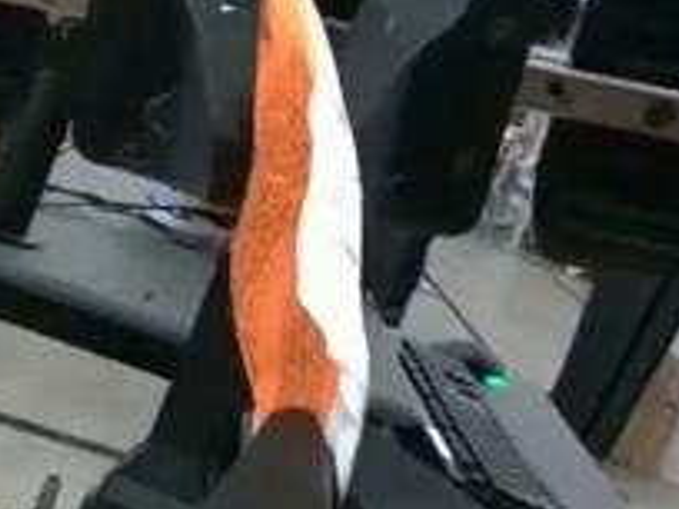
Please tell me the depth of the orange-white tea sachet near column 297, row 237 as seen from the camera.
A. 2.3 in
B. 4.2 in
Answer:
B. 4.2 in
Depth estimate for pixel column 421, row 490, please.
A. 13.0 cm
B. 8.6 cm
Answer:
B. 8.6 cm
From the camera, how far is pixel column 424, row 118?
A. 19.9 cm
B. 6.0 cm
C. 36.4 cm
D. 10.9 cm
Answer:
A. 19.9 cm
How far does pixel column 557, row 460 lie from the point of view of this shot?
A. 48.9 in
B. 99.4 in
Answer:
A. 48.9 in
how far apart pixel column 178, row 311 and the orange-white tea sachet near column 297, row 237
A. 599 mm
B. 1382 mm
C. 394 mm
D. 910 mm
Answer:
D. 910 mm
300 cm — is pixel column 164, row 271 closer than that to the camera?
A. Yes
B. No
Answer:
A. Yes
